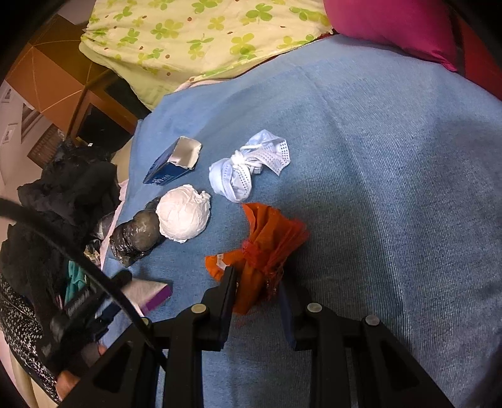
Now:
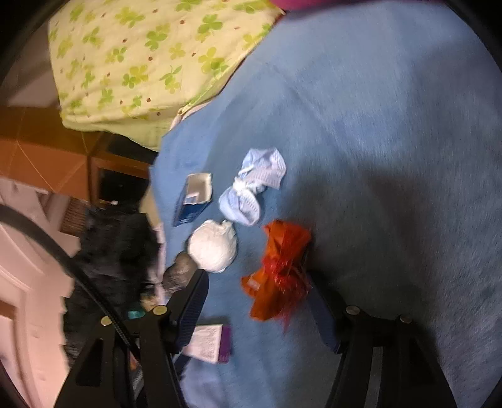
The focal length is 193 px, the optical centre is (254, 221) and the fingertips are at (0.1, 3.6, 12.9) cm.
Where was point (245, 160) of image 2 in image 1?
[252, 138]
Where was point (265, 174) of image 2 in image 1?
[270, 157]
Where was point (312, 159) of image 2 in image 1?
[321, 160]
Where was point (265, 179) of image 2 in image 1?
[268, 162]
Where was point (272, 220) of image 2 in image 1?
[260, 204]
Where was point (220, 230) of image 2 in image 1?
[197, 198]
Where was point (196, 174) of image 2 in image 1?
[188, 139]
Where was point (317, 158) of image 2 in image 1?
[326, 160]
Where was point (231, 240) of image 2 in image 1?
[205, 212]
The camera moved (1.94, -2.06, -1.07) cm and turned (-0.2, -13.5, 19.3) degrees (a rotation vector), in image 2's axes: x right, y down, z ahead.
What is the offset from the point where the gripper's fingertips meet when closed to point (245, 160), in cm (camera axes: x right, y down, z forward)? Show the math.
In image 1: (252, 138)
Lens distortion: too large to triangulate
Depth ≈ 16.6 cm
Right of the camera ≈ -0.8 cm
Down from the camera ≈ -5.4 cm
From the fingertips = (right, down, depth) - fingertips = (-0.8, -5.4, 16.6) - (0.1, 3.6, 12.9) = (-0.9, -9.0, 3.7) cm
Between the fingers? no
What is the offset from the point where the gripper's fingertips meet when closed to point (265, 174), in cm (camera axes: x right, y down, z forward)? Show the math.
In image 1: (270, 157)
Lens distortion: small
Corrected for the turn = (270, 157) rotated by (0.2, 13.5, -19.3) degrees = (293, 144)
Disparity in y = 144 - 174 = -30 px
Pixels from centre = 144 - 221 = -77 px
Depth = (focal length * move down - pixels from centre * move ahead) / disparity = (193 * (-2.06) - (-77) * (-1.07)) / (-30) = (-397.58 - 82.39) / (-30) = -479.97 / (-30) = 16.0 cm
Right of the camera = (x - centre x) * depth / focal length = (265 - 254) * 16.0 / 193 = 0.9 cm
Down from the camera = (y - centre y) * depth / focal length = (174 - 221) * 16.0 / 193 = -3.9 cm
From the fingertips = (right, down, depth) - fingertips = (0.9, -3.9, 16.0) - (0.1, 3.6, 12.9) = (0.8, -7.5, 3.1) cm
Between the fingers? no
